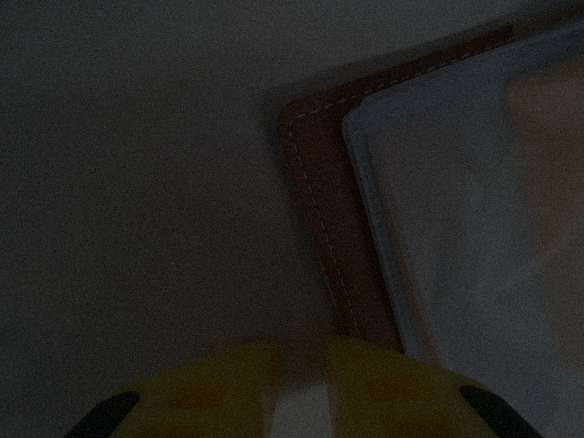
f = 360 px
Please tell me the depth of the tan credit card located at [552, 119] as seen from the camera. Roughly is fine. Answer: Around 9 cm
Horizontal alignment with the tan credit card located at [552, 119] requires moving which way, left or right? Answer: Right
